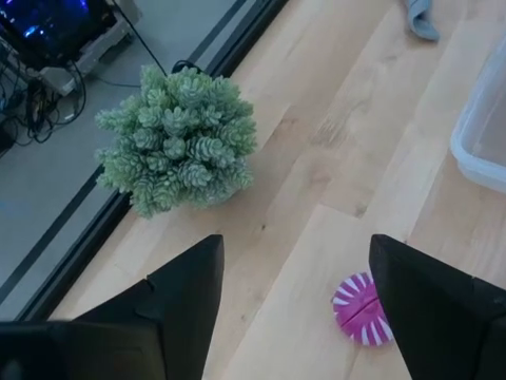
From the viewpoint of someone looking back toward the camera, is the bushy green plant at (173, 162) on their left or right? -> right
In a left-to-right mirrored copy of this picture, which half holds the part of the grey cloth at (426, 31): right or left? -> left
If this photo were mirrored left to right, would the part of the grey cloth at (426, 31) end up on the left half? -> yes
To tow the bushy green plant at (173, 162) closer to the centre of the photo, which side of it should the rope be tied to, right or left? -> right
